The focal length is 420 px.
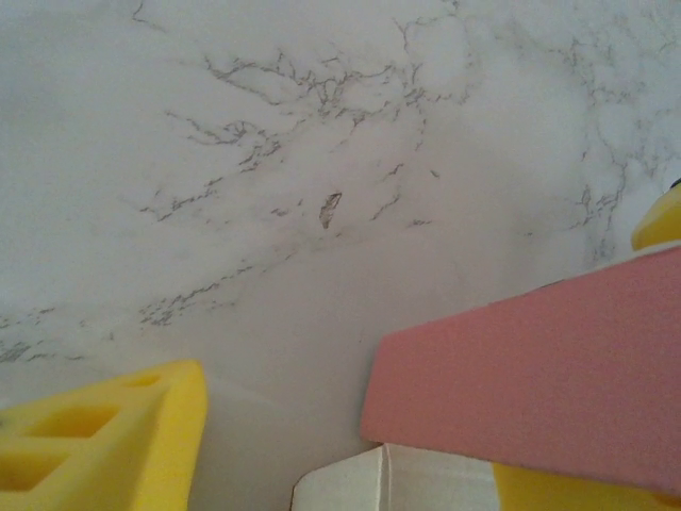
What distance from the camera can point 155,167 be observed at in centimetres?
11.6

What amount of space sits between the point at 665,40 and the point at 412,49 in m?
0.251

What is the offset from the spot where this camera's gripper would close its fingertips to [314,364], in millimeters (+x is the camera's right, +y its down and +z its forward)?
(-8, 0, 17)

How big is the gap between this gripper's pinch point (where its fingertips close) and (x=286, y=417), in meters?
0.020

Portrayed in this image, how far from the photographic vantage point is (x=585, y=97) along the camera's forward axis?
0.744 ft

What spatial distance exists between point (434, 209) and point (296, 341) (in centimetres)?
7.2

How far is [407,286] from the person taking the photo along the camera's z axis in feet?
0.437

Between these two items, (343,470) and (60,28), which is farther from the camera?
(60,28)

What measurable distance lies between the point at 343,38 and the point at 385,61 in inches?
0.77

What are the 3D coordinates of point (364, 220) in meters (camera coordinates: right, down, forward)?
(0.008, -0.011, 0.137)

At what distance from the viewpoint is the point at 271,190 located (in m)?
0.127

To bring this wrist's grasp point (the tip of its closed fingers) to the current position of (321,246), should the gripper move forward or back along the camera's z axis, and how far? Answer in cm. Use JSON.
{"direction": "forward", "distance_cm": 3.2}

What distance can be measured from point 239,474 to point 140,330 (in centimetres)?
4.1

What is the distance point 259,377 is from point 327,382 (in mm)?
18

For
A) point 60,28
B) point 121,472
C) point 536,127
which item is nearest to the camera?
point 121,472

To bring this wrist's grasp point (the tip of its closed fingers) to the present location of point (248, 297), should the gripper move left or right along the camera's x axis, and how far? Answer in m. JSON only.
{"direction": "left", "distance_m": 0.025}

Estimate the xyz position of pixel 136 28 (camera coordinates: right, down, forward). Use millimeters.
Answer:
(-64, -71, 131)

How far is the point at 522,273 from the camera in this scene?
0.156m

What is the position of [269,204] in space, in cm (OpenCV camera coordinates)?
(-2.1, -1.5, 12.5)

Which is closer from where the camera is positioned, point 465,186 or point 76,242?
point 76,242

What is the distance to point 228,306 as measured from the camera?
109 millimetres

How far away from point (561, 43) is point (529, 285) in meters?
0.170

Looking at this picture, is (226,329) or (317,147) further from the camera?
(317,147)

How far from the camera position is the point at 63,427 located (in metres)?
0.070

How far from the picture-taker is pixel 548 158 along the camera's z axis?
19.1 centimetres

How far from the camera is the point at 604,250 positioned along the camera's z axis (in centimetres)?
18.1

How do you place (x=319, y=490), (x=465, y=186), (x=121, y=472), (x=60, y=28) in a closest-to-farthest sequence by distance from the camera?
(x=121, y=472)
(x=319, y=490)
(x=60, y=28)
(x=465, y=186)
